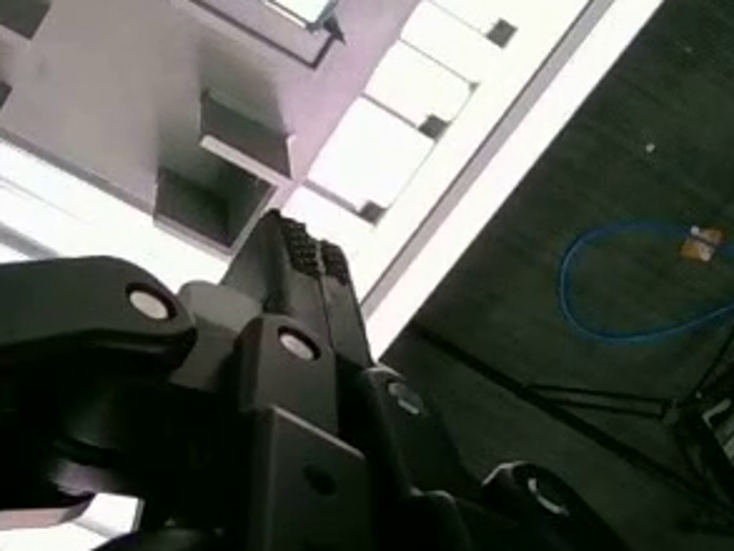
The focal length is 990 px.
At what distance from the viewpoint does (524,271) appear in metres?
1.410

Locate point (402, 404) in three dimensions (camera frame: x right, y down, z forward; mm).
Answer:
(4, 17, 128)

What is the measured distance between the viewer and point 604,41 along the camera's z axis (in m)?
0.368

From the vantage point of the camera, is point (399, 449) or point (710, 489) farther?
point (710, 489)

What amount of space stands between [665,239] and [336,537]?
1383 mm

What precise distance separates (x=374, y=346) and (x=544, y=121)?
11.2 cm

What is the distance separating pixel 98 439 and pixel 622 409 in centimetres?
145.6

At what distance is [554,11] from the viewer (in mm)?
361

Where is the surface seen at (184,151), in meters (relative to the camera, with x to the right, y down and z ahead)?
(-0.067, -0.045, 0.360)

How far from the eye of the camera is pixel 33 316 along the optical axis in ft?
0.325

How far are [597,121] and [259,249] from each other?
1203 mm

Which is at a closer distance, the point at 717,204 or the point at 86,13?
the point at 86,13

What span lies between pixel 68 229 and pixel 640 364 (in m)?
1.248

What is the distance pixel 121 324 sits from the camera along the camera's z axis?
10.7 centimetres

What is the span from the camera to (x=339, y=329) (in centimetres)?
14.4

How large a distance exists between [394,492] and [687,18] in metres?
1.252

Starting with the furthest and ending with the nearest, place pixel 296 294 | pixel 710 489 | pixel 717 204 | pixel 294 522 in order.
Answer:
pixel 717 204, pixel 710 489, pixel 296 294, pixel 294 522

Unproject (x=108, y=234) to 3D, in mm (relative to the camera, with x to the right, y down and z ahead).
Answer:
(-101, -16, 380)

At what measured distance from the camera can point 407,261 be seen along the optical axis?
40.2 centimetres

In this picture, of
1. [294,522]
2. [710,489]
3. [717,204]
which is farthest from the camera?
[717,204]

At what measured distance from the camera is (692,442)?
1.347 meters

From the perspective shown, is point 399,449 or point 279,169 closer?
point 399,449

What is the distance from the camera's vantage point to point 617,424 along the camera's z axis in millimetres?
1506
